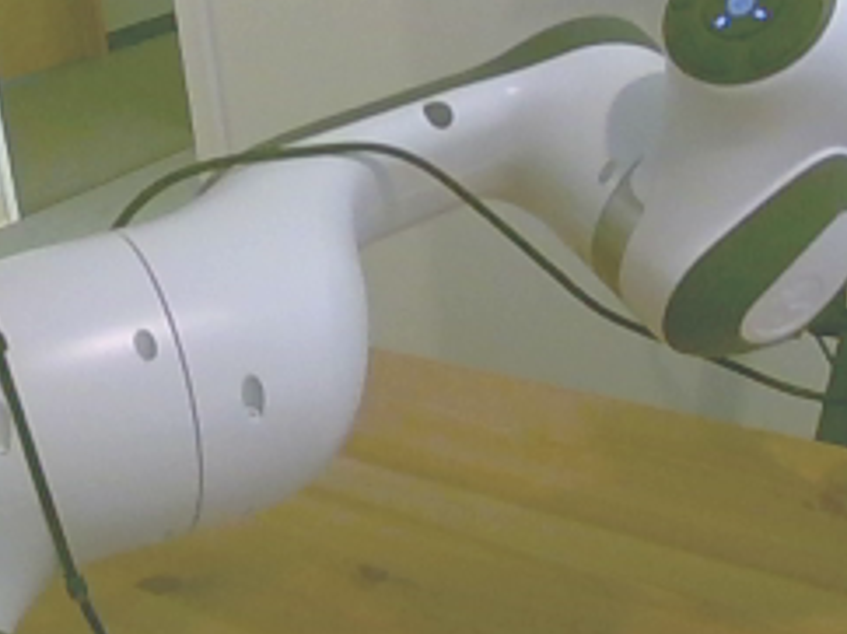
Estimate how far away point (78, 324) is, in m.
0.426
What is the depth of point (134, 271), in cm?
44.3
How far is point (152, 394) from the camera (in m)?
0.425
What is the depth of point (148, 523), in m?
0.441
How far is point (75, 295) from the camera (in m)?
0.433
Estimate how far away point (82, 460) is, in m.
0.418
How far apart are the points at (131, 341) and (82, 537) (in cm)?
6.5
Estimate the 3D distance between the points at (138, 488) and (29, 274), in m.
0.076
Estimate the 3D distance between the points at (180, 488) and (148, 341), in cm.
5.0
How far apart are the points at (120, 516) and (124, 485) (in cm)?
1.3
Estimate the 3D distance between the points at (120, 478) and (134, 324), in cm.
4.8
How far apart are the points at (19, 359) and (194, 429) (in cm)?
6.0
